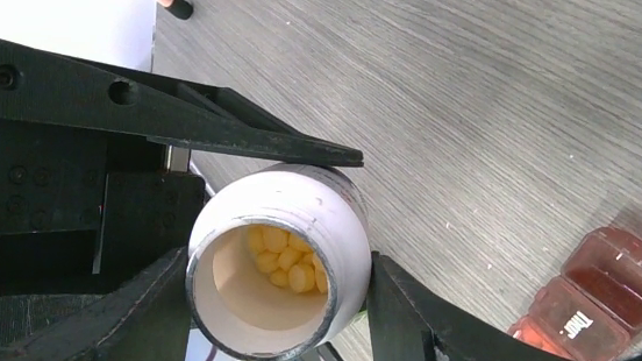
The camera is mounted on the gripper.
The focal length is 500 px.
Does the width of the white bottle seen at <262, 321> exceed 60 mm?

No.

